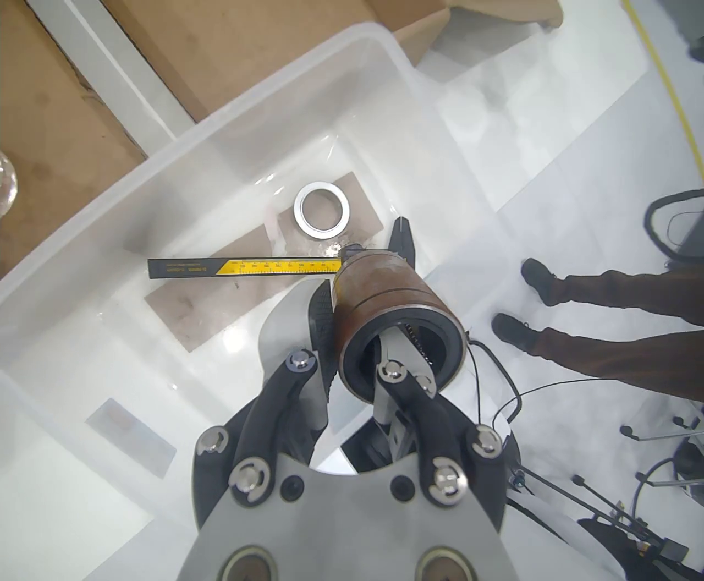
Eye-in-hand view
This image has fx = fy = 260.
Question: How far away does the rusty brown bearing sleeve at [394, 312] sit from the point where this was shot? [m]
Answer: Around 0.105 m.

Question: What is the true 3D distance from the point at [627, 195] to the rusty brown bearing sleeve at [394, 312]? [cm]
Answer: The distance is about 210.7 cm.

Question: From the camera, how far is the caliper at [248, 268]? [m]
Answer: Roughly 0.227 m.

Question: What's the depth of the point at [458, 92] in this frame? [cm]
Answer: That's 26.8 cm.

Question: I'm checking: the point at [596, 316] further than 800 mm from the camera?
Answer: Yes.

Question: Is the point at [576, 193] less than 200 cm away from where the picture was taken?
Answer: Yes.

